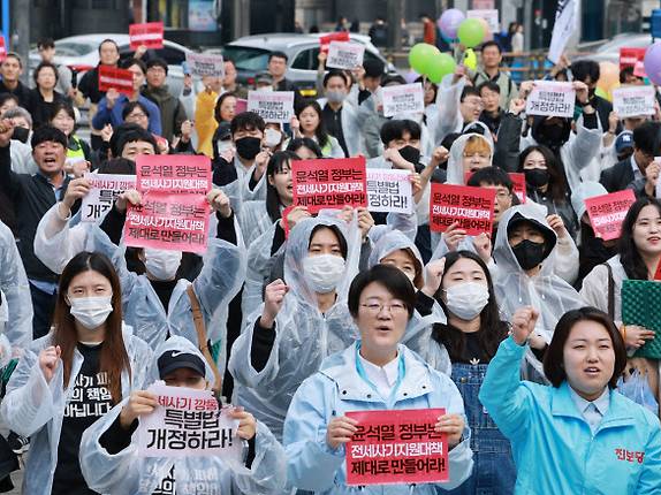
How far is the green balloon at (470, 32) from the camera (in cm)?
1735.9
